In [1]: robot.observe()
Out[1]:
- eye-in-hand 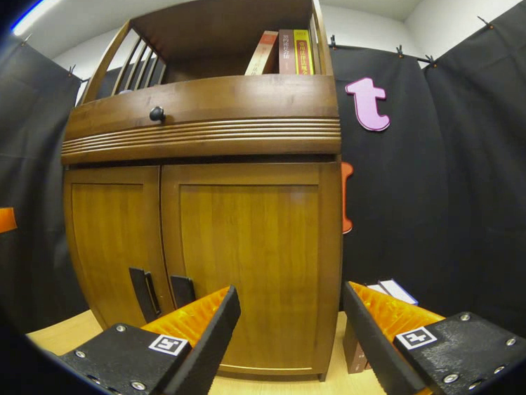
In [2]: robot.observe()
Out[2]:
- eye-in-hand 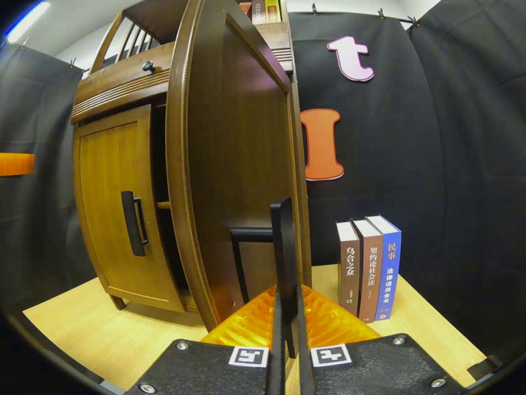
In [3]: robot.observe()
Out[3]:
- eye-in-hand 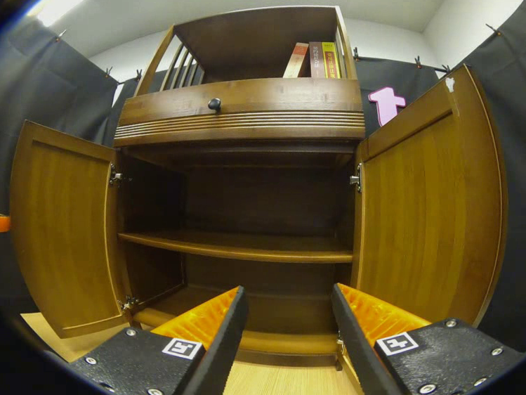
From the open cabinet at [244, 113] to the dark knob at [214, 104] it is 6 centimetres.
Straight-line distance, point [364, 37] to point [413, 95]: 125 centimetres.
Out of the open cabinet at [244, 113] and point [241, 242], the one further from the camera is point [241, 242].
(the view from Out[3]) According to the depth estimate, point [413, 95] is 84 centimetres from the camera.
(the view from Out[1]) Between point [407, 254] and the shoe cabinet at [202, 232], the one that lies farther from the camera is point [407, 254].
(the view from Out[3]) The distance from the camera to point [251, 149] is 42 centimetres.
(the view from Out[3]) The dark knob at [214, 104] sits 39 centimetres from the camera.
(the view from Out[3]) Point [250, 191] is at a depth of 82 centimetres.
